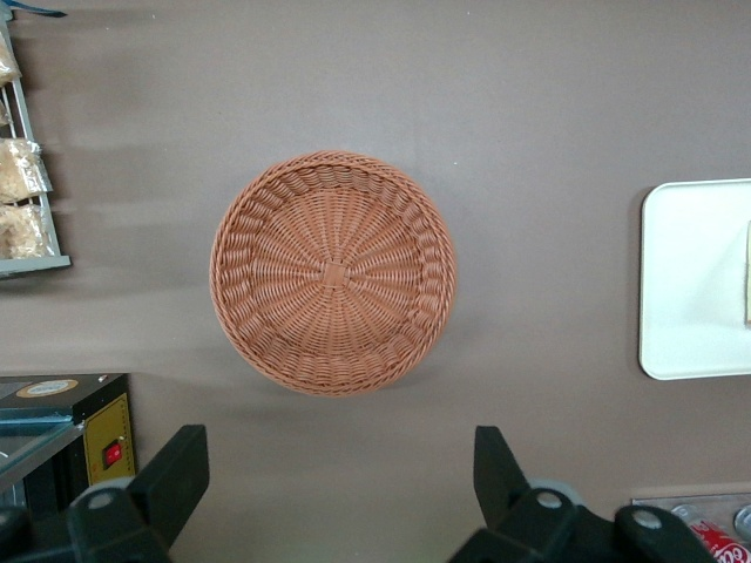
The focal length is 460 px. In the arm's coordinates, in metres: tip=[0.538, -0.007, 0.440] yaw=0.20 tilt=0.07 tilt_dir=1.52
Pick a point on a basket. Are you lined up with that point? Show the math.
Basket: pixel (335, 272)
Where the gripper would land: (362, 295)
Gap right in the picture ≈ -0.034 m
Gap up in the picture ≈ 0.030 m
Picture right, in the arm's axes = (cos(yaw), sin(yaw)) = (cos(0.20), sin(0.20)) = (0.980, 0.199)
Picture up, in the arm's axes = (-sin(yaw), cos(yaw)) = (-0.199, 0.980)
Move = gap right × picture right + gap up × picture up = -0.034 × (0.980, 0.199) + 0.030 × (-0.199, 0.980) = (-0.039, 0.023) m
New position = tip + move = (0.538, -0.007) + (-0.039, 0.023) = (0.499, 0.016) m
Distance to move = √((-0.039)² + 0.023²) = 0.045 m
Lined up (within 0.02 m)? 0.045 ≥ 0.02, so no
